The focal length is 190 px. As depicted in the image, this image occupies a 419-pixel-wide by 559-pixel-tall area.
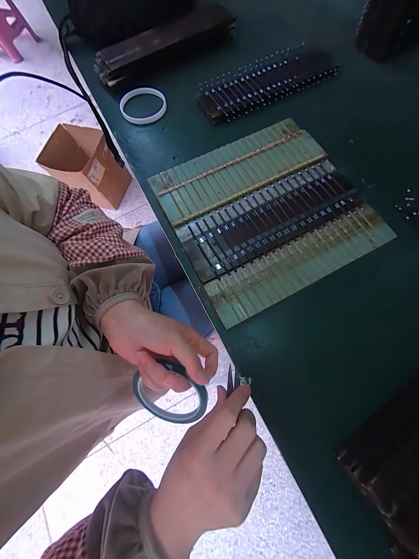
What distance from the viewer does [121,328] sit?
0.682 feet

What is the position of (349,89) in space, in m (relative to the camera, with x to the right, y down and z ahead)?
(0.252, -0.342, 0.346)

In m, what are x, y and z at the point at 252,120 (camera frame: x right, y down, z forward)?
(0.074, -0.274, 0.332)

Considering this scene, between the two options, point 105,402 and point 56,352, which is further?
point 105,402

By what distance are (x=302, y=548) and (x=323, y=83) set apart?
1.422m

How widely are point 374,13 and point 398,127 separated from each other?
225mm

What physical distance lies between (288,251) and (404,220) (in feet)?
0.569

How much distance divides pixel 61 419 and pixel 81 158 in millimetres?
1371

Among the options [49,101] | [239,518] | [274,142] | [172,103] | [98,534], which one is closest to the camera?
[239,518]

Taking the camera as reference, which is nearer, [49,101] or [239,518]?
[239,518]

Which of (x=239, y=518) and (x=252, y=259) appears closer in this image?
(x=239, y=518)

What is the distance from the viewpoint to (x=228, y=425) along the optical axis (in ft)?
0.551

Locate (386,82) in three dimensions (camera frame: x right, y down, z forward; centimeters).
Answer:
(31.0, -34.4, 33.6)

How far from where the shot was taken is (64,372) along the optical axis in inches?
7.20

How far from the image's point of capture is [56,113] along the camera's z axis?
4.298 ft

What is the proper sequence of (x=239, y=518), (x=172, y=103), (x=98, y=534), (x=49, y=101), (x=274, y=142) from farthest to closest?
(x=49, y=101)
(x=172, y=103)
(x=274, y=142)
(x=98, y=534)
(x=239, y=518)

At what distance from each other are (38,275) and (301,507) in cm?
119.1

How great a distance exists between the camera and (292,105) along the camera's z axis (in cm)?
33.7

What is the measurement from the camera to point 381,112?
13.40 inches

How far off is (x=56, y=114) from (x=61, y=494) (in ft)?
6.825

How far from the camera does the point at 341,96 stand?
34.7 cm

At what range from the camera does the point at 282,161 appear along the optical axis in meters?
0.302

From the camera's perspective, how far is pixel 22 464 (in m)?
0.156
